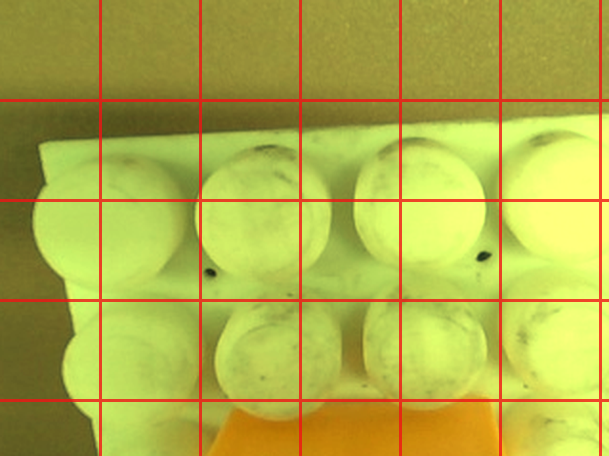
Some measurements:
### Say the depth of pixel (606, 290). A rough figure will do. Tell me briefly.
Roughly 0.16 m.

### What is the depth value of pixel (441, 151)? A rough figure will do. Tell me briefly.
About 0.14 m.

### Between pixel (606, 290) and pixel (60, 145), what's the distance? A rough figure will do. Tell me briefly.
About 0.12 m apart.

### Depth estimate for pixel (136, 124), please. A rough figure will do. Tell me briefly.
Maybe 0.17 m.

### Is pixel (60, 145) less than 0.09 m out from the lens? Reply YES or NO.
NO.

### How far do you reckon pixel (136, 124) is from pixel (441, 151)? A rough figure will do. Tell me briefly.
Around 0.07 m.

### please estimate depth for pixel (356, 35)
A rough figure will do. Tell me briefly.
I'd say 0.16 m.

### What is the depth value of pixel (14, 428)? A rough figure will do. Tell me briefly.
Around 0.19 m.

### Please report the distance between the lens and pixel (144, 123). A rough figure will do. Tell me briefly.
Its depth is about 0.17 m.

